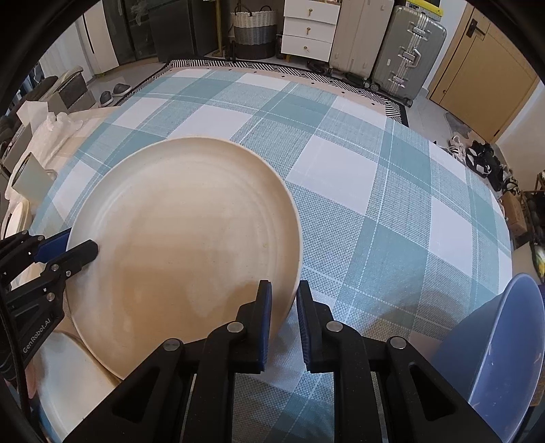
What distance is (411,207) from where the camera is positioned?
0.572ft

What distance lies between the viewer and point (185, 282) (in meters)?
0.133

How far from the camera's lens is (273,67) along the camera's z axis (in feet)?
3.541

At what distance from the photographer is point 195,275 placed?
0.443 ft

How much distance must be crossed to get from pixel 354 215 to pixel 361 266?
4.3 centimetres

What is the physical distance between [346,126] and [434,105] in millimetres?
1862

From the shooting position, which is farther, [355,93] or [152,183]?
[355,93]

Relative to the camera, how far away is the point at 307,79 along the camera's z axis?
1.027 metres

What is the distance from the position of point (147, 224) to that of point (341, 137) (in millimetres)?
207

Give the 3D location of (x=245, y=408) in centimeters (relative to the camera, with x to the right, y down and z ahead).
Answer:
(-2.6, 11.8, 10.4)

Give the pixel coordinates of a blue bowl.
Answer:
(504, 348)

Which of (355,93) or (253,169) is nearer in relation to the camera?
(253,169)

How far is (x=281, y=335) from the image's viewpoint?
127mm

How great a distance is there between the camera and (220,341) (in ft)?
0.214

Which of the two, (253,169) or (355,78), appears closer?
(253,169)

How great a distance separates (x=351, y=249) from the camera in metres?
0.153

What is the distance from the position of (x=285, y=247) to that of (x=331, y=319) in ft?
0.209

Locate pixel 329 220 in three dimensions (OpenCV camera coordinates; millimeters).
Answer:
(36, -12, 161)
